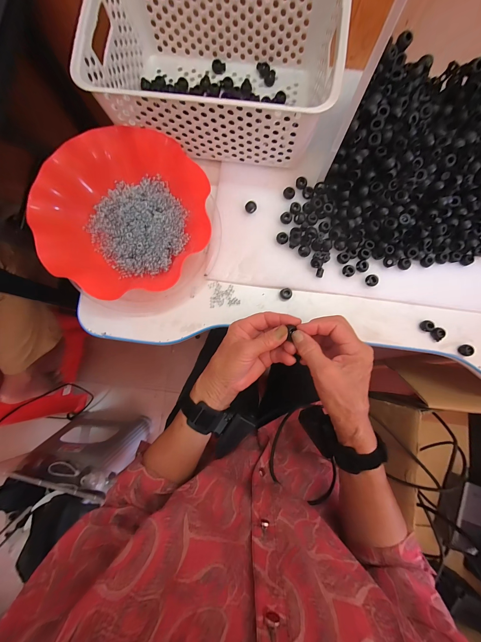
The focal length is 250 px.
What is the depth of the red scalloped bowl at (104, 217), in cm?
34.3
